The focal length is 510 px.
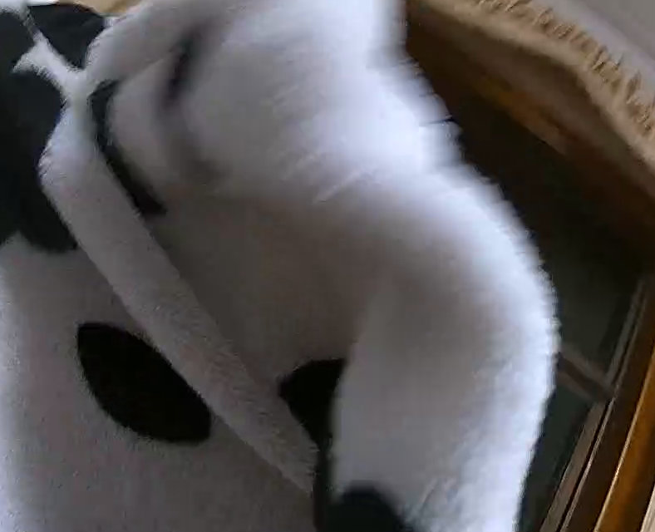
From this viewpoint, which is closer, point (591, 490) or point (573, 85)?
point (591, 490)

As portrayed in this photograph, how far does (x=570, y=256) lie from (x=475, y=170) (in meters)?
0.333

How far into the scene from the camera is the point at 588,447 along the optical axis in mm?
943

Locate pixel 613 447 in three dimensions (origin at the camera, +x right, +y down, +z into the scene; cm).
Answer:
(58.2, 35.6, 88.9)

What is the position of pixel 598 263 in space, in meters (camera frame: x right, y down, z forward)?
(0.723, -0.033, 1.261)

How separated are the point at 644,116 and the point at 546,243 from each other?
467 millimetres

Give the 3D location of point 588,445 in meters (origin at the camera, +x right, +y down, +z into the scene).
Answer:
(0.553, 0.370, 0.944)

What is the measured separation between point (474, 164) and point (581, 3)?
716mm

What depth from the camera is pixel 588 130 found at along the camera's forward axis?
50.49 inches

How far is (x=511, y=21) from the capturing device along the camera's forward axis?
1.224 metres

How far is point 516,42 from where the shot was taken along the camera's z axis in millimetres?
1235

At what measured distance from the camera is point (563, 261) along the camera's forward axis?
4.008 ft

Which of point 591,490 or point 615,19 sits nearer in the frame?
point 591,490

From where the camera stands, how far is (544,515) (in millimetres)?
869

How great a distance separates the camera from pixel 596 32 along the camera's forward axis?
4.231 ft

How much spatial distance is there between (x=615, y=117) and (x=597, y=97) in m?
0.071

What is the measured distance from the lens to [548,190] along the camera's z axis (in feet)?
4.355

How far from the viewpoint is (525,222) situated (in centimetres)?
124.4

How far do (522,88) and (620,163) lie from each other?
0.346 meters

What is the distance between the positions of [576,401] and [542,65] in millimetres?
903
